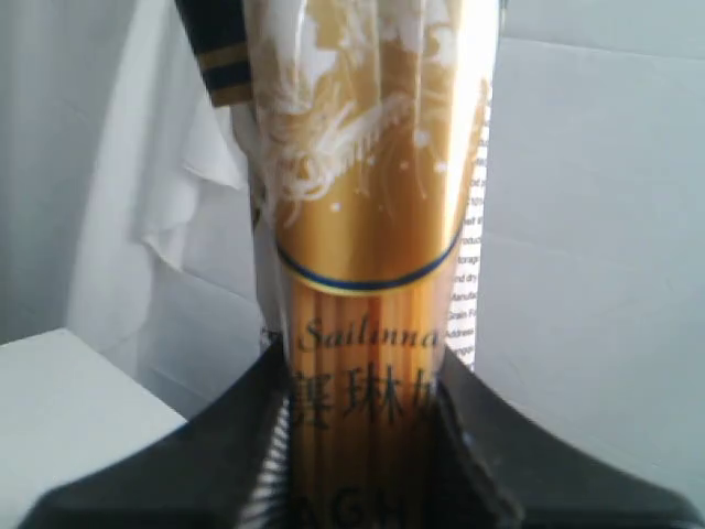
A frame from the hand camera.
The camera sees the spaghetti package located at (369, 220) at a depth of 0.083 metres.
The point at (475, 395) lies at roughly 0.086 metres from the camera.
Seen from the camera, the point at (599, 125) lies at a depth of 0.700 metres.
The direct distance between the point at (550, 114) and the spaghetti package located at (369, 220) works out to 0.715 metres.
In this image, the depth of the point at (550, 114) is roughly 0.727 metres.
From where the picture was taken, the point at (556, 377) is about 0.807 metres away.
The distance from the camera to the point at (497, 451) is 0.069 metres.
